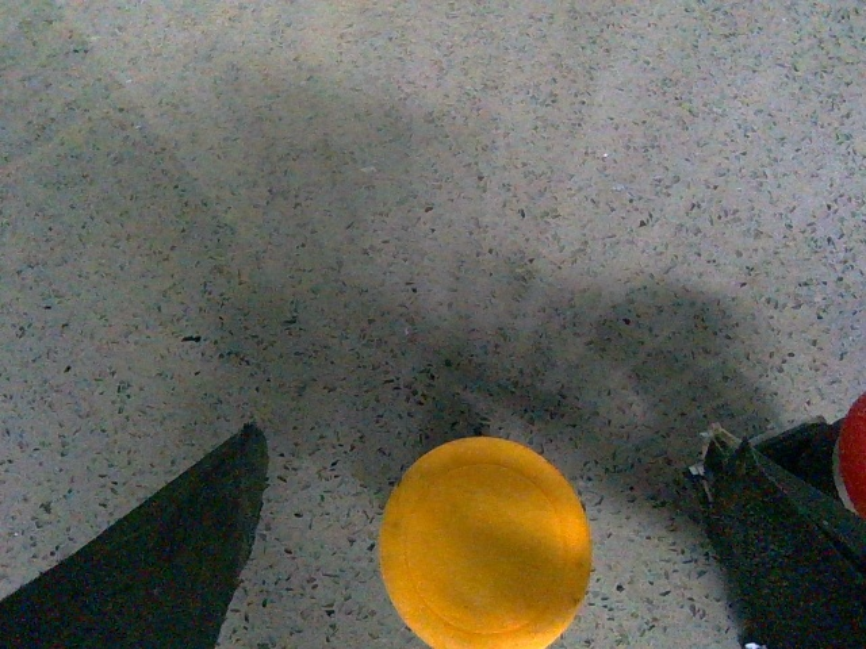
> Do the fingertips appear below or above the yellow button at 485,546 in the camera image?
above
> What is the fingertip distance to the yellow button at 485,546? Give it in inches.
0.8 in
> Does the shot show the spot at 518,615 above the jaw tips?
no
